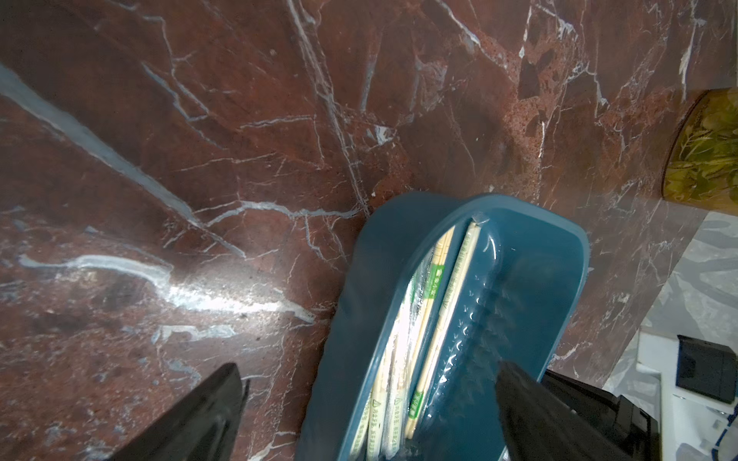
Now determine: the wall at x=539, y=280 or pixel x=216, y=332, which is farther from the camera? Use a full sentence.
Out of the wall at x=539, y=280 and pixel x=216, y=332, the one further from the camera is the wall at x=539, y=280.
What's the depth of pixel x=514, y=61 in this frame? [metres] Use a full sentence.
From the viewpoint of this photo, pixel x=514, y=61 is 0.178 metres away.
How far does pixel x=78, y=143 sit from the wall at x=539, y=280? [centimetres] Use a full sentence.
The distance of the wall at x=539, y=280 from pixel x=78, y=143 is about 27.4 centimetres.
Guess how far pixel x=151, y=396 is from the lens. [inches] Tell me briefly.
The depth of pixel x=151, y=396 is 5.3 inches.
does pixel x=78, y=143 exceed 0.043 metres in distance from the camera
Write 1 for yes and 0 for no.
1
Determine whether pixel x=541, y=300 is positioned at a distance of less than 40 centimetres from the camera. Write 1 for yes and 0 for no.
1
